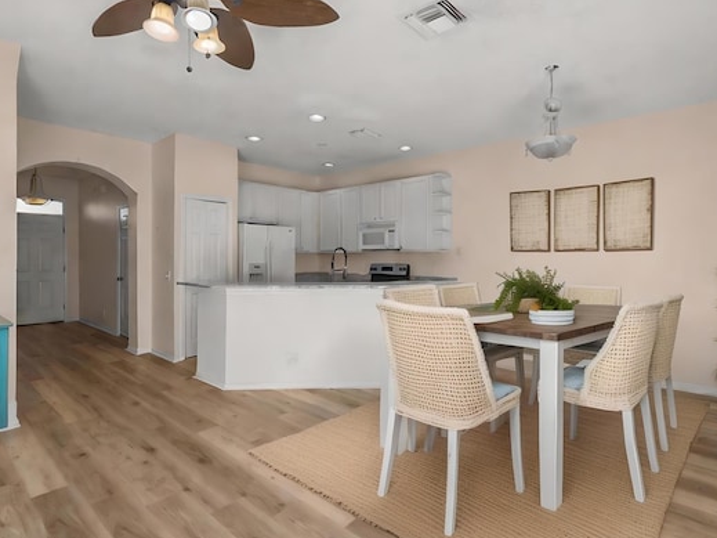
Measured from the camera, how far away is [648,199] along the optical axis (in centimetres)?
395

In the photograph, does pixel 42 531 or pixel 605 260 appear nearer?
pixel 42 531

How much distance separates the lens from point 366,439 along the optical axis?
2.80 meters

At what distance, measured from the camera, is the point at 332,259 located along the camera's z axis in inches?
270

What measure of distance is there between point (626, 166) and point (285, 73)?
3178mm

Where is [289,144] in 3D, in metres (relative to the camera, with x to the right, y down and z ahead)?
(-0.81, -1.45, 5.09)

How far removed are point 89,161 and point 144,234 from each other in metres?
0.97

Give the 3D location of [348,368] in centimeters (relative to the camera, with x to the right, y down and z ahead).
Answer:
(-9, 90, 397)

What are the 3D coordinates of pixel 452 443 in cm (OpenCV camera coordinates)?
(40, 75, 188)

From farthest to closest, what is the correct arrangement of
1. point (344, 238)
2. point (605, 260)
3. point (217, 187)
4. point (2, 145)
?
point (344, 238), point (217, 187), point (605, 260), point (2, 145)

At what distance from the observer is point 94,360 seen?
16.0ft

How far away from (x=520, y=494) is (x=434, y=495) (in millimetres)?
424

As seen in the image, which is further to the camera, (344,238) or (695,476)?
(344,238)

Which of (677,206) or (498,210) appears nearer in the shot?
(677,206)

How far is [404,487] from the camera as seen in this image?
2235mm

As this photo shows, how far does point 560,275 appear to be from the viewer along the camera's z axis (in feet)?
14.8

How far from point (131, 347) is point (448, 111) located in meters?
4.45

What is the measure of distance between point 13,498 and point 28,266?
21.3 ft

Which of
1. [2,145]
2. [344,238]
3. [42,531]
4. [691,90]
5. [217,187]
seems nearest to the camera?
[42,531]

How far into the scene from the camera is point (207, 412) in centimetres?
329

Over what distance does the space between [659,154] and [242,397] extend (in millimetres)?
4203

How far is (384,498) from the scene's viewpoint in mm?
2132

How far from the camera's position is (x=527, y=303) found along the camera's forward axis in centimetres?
272
